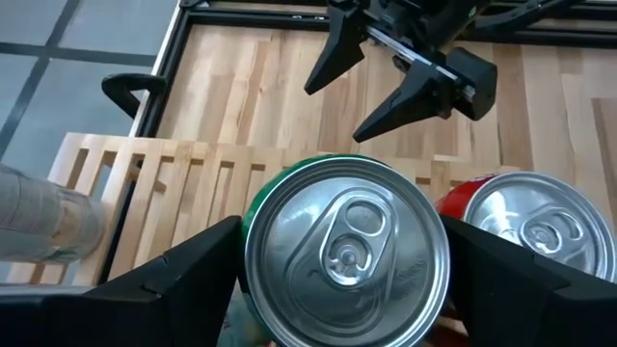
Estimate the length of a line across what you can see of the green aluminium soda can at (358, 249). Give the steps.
True size ≈ 5.9 cm
Opposite edges: (243, 251), (448, 249)
Size in the image = √((448 - 243)² + (251 - 249)²) = 205 px
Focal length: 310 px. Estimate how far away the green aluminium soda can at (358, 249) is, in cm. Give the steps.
Depth = focal length · true size / size in the image = 310 · 5.9 / 205 = 8.9 cm
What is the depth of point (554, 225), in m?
0.111
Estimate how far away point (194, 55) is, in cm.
51.5
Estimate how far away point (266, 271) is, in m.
0.088
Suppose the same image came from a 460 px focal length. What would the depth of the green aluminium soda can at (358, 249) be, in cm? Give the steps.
Depth = focal length · true size / size in the image = 460 · 5.9 / 205 = 13.2 cm
